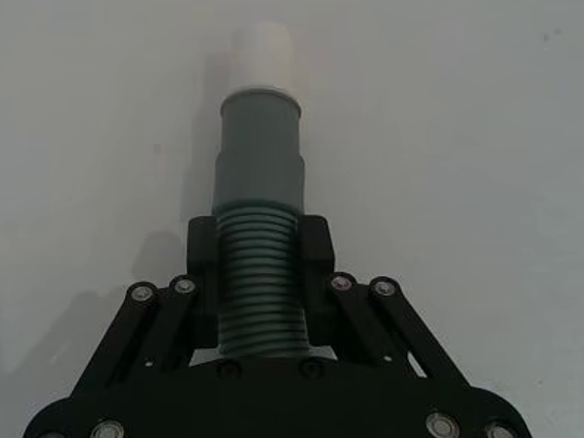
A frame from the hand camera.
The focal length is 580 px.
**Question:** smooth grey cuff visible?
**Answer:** Yes

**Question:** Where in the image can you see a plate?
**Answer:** Not found

